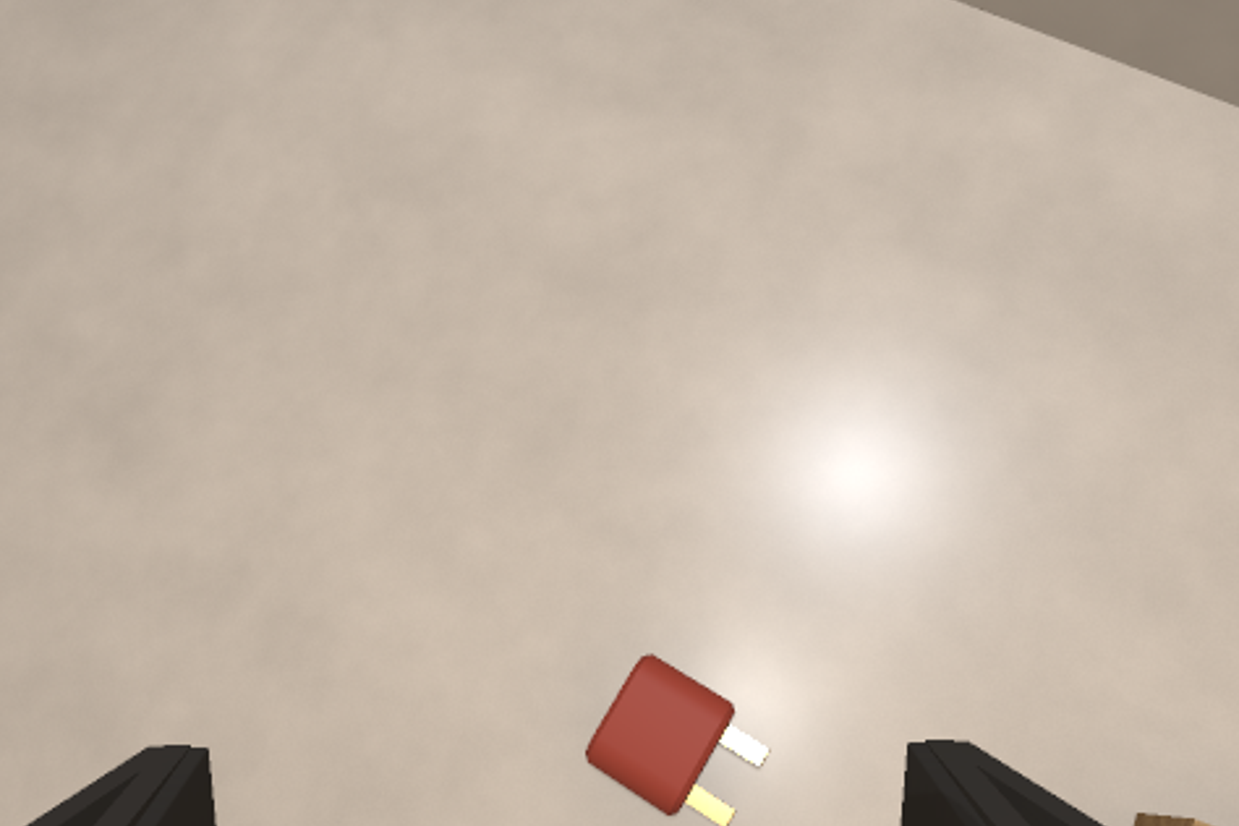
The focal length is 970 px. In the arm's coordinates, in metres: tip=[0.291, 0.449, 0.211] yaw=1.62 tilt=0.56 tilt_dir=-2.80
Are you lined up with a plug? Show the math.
Plug: pixel (667, 738)
Going straight down, the gripper lands at: (684, 776)
Offset right in the picture ≈ -0.005 m
Offset up in the picture ≈ 0.011 m
Picture right, in the arm's axes = (cos(yaw), sin(yaw)) = (cos(1.62), sin(1.62)) = (-0.049, 0.999)
Picture up, in the arm's axes = (-sin(yaw), cos(yaw)) = (-0.999, -0.049)
Move = offset right × picture right + offset up × picture up = -0.005 × (-0.049, 0.999) + 0.011 × (-0.999, -0.049) = (-0.011, -0.006) m
Goal = tip + move = (0.291, 0.449) + (-0.011, -0.006) = (0.280, 0.443) m
Distance to move = √((-0.011)² + (-0.006)²) = 0.013 m
Lined up (within 0.02 m)? 0.013 < 0.02, so yes
